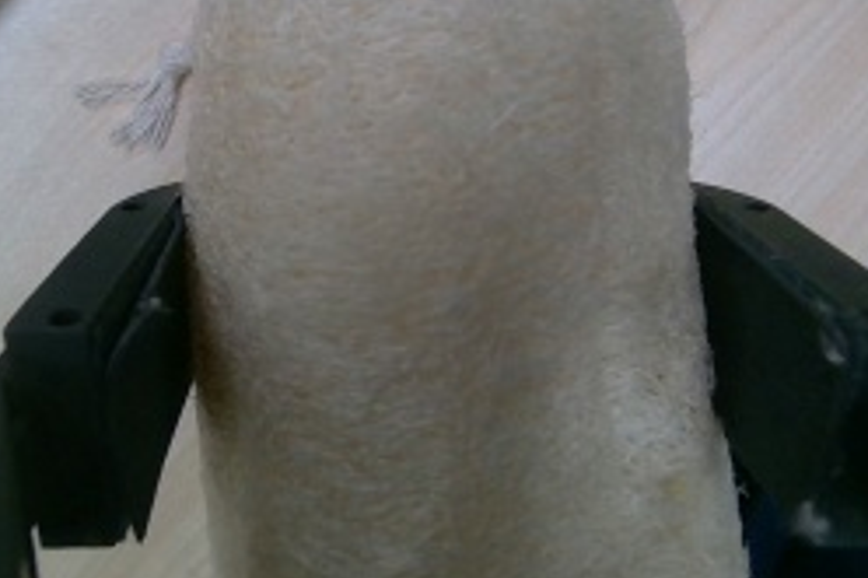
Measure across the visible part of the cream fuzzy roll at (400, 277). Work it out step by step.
Real size ≈ 5.7 cm
Edges: (194, 289), (694, 262)
Size in the image = √((694 − 194)² + (289 − 262)²) = 501 px
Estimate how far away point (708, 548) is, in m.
0.080
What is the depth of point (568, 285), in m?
0.080
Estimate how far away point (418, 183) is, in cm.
7.7
